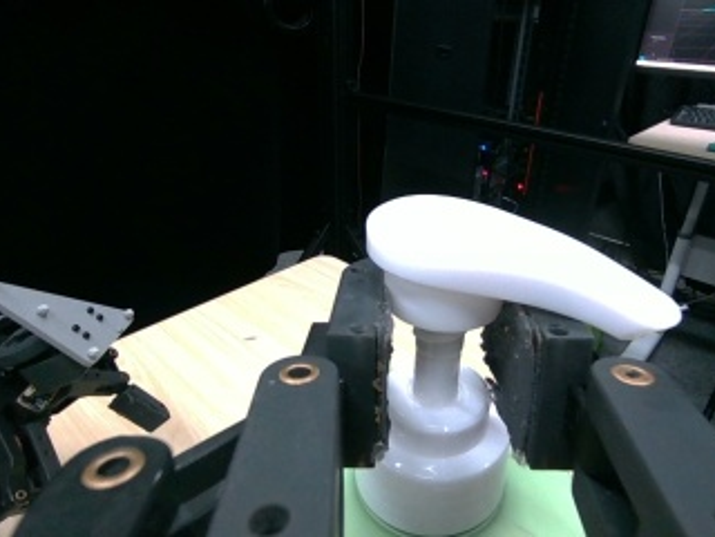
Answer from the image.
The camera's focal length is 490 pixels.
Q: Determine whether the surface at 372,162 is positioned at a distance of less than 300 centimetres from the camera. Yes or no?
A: Yes
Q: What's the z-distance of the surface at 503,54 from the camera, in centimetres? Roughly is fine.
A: The depth is 197 centimetres.
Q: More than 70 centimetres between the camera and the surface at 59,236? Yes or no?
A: Yes
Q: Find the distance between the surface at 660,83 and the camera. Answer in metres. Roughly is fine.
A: About 1.72 metres.
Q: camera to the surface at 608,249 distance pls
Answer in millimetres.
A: Depth: 2025 millimetres.
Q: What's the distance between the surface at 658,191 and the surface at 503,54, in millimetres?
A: 829 millimetres or so.
